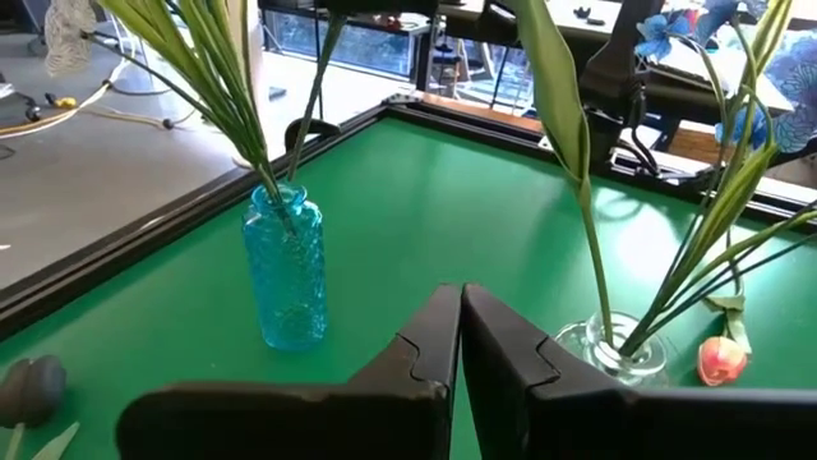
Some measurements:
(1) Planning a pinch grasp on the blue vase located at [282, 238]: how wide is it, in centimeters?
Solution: 5.0 cm
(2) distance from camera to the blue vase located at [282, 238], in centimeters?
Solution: 27.4 cm
